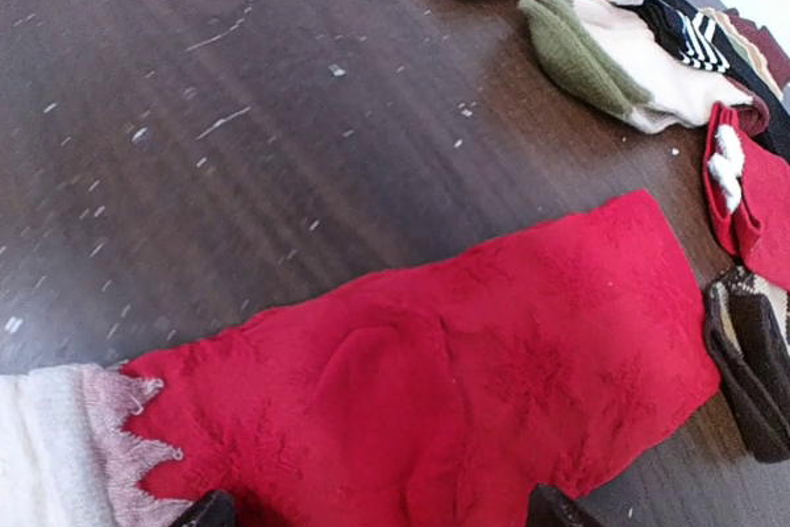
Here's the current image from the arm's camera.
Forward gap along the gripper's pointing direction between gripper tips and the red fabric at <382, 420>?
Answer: 0.7 inches
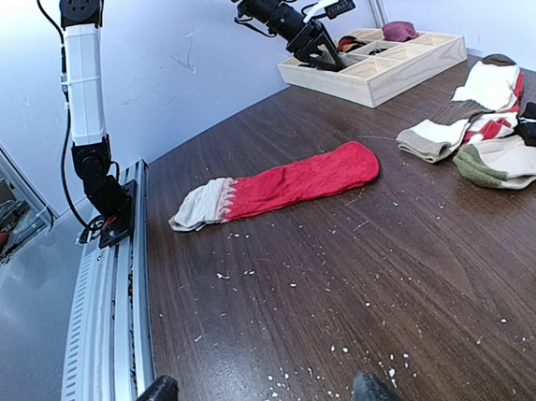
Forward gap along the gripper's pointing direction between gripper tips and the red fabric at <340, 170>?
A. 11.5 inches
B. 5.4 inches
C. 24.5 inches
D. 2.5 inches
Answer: A. 11.5 inches
